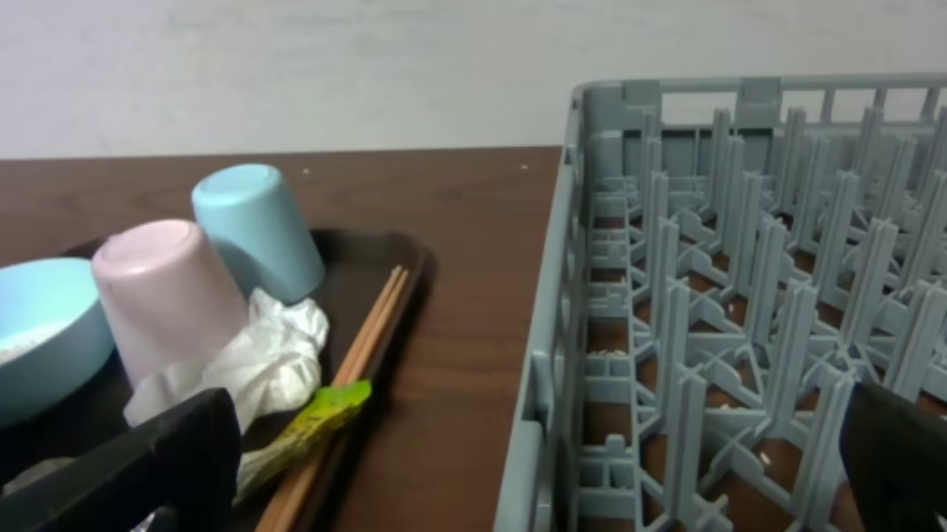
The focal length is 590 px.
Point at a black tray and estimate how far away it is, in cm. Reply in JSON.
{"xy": [82, 422], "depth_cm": 32.2}
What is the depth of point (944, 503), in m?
0.070
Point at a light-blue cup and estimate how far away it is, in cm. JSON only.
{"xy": [250, 218], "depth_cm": 37.0}
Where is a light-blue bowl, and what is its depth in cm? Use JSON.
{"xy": [33, 297], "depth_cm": 37.8}
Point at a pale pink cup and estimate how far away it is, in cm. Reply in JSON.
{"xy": [170, 294], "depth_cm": 30.7}
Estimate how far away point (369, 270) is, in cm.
43.0
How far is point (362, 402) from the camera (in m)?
0.283
